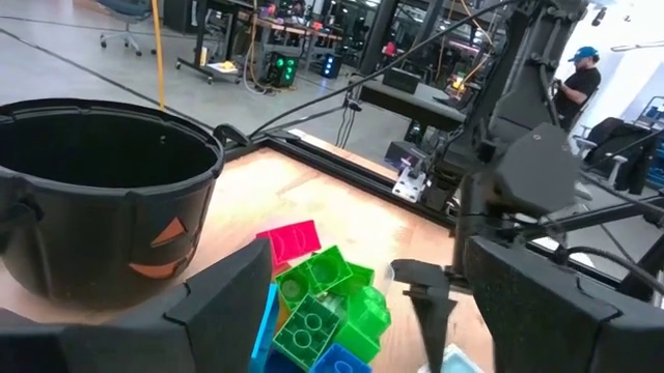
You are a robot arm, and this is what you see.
Question: Shift needed to aim at the green block at x=303, y=337, excluding any forward motion in cm? Roughly is fine.
Answer: 3 cm to the left and 12 cm down

Question: How far laterally do the gripper fingers have to travel to be aligned with the red block at x=294, y=238 in cm? Roughly is fine.
Answer: 5 cm to the left

Question: How far to go forward till I'm level with the red block at x=294, y=238 in cm? Roughly is fine.
Answer: 18 cm

Question: gripper pushed 6.8 cm where it points... still short of the green block at x=303, y=337?
Answer: yes

